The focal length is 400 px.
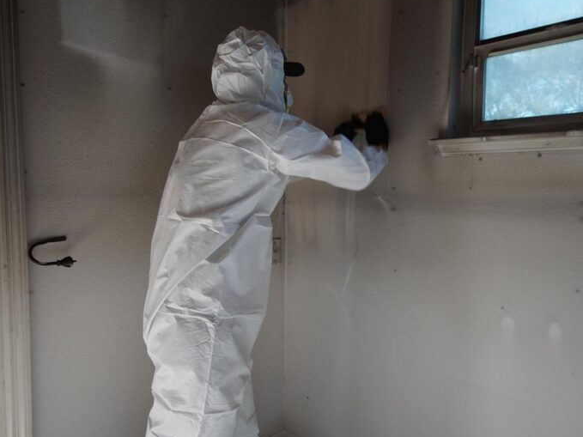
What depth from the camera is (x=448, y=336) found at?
136 cm

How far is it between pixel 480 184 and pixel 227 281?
0.86 meters

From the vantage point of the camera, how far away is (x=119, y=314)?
1.53m

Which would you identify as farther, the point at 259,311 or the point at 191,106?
the point at 191,106

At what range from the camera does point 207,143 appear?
4.14 ft

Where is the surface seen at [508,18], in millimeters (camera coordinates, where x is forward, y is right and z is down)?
(1247, 710, -653)

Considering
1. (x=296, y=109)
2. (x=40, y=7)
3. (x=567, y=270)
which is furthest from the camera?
(x=296, y=109)

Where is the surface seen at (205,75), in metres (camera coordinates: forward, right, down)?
(1.66, -0.34, -0.58)

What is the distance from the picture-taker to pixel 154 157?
1.56m

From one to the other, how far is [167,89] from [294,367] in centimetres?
137

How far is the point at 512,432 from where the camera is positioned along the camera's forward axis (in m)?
1.23

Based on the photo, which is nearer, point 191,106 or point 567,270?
point 567,270

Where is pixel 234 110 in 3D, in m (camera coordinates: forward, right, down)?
(1.30, -0.18, -0.35)

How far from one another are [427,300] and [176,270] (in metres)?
0.86

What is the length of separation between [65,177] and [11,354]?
1.89ft

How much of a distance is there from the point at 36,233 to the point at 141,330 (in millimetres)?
505

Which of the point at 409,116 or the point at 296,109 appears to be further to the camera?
the point at 296,109

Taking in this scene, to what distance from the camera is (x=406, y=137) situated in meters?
1.43

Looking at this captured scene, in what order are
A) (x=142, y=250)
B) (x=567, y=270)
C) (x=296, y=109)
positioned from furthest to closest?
(x=296, y=109) → (x=142, y=250) → (x=567, y=270)

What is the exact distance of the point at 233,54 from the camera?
1319 millimetres

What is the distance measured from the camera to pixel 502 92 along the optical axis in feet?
4.16

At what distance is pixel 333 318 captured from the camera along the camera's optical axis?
5.75ft

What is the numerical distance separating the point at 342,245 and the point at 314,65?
2.62ft
